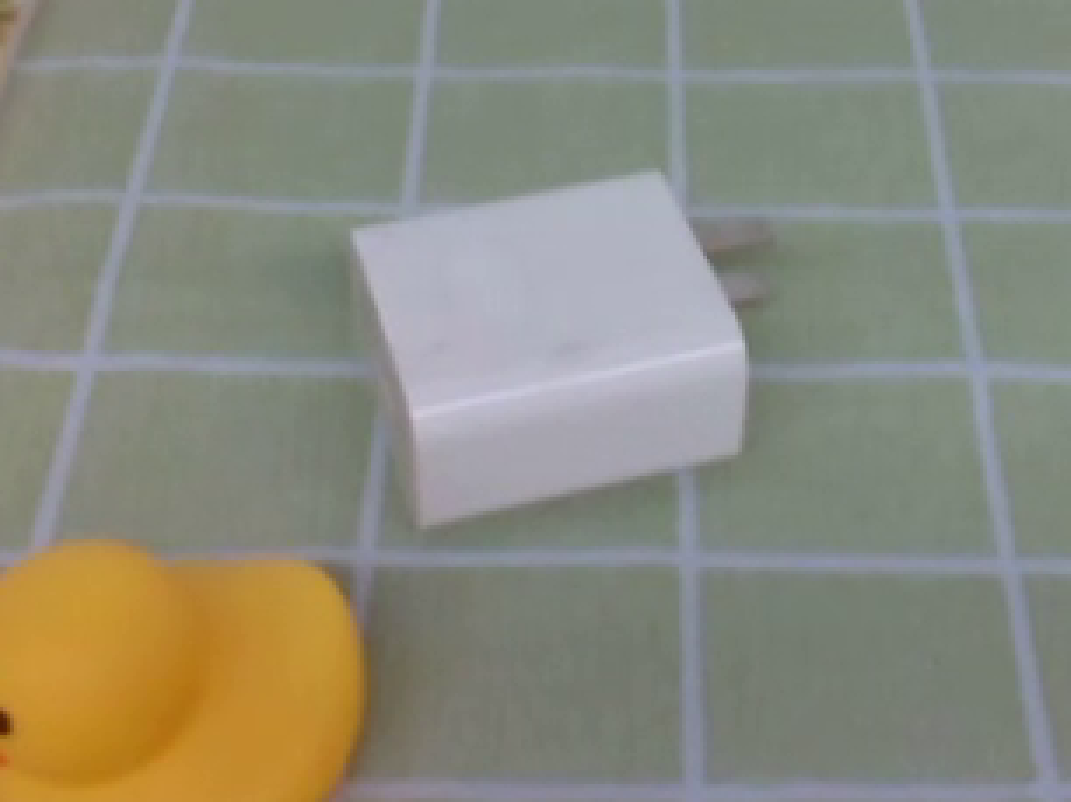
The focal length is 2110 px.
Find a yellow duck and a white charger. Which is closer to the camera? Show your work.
Yellow duck: pixel (155, 719), depth: about 27.5 cm
White charger: pixel (558, 344), depth: about 33.2 cm
Comparison: 27.5 < 33.2
Answer: yellow duck
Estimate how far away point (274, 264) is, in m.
0.387
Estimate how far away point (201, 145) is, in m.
0.412
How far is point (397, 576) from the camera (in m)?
0.332
